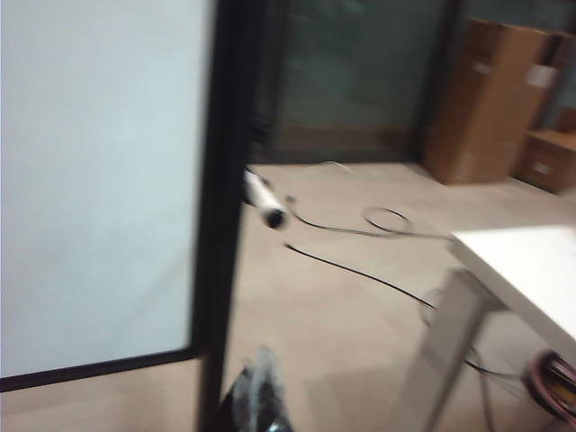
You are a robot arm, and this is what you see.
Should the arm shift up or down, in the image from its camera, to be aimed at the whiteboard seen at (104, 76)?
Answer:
Up.
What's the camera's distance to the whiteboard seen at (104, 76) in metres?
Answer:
Roughly 0.255m.
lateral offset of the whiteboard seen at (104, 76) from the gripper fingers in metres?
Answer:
0.112m to the left.
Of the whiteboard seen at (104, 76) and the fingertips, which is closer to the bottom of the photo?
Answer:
The fingertips.
